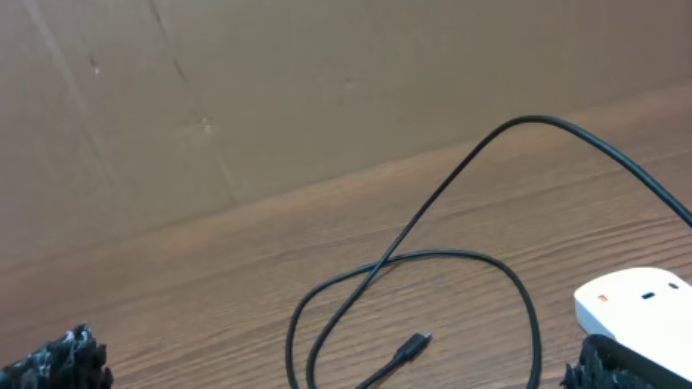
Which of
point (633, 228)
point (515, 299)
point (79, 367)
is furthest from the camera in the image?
point (633, 228)

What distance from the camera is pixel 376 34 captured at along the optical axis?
577 mm

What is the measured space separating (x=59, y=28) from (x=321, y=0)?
31.4 centimetres

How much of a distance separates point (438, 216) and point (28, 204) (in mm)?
554

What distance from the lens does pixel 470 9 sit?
0.568 m

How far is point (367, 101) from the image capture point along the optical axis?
0.611 meters

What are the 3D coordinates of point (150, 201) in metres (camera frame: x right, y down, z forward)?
(-0.269, 0.010, 0.658)

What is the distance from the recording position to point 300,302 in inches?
16.82

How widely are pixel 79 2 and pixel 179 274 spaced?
0.339 meters

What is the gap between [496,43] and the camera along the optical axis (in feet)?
1.922

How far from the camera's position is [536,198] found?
18.28 inches

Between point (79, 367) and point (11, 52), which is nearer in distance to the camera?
point (79, 367)

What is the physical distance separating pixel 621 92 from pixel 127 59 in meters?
0.628

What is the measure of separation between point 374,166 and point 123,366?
372mm

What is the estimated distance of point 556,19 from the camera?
57.6cm

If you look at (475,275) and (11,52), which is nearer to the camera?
(475,275)

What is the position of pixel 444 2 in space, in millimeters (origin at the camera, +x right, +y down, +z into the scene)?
(117, -229, 564)

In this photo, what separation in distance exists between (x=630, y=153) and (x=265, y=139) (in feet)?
1.384

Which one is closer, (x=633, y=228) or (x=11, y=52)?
(x=633, y=228)

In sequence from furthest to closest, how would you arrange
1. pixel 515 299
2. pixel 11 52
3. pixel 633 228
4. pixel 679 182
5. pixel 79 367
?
pixel 11 52, pixel 679 182, pixel 633 228, pixel 515 299, pixel 79 367

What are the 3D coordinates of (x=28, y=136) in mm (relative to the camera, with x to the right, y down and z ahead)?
(-412, -75, 616)

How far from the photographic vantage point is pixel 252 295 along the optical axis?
0.461m

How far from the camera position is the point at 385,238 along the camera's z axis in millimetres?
481
